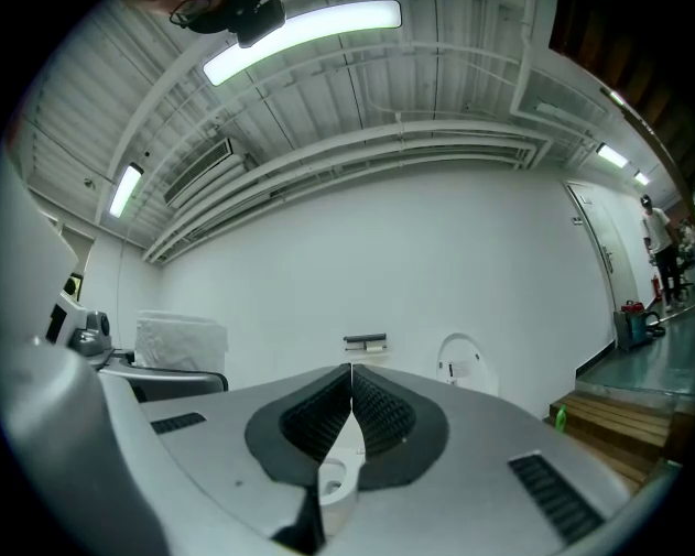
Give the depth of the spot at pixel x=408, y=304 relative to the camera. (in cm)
121.7cm
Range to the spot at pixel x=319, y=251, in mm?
1552mm
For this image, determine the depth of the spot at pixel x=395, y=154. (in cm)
147.2cm
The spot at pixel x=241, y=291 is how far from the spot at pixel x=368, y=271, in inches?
55.3in
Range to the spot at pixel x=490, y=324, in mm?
1012mm
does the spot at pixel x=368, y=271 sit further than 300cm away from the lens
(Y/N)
N
